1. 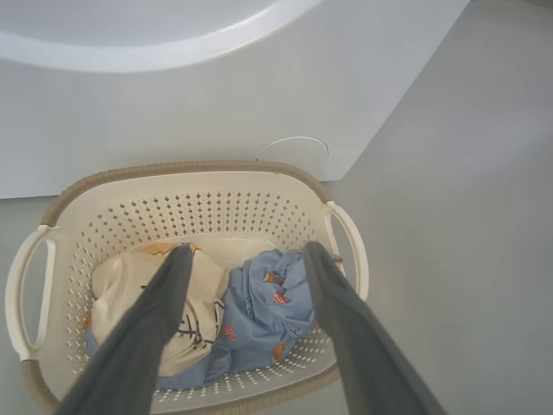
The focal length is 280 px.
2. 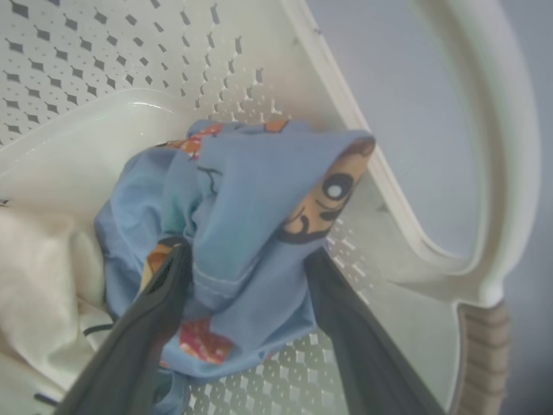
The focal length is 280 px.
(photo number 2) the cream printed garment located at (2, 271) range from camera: 118 millimetres
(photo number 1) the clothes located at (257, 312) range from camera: 298 millimetres
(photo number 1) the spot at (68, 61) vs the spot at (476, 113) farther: the spot at (476, 113)
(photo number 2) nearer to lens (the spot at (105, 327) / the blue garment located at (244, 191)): the blue garment located at (244, 191)
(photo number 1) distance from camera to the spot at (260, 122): 305 millimetres
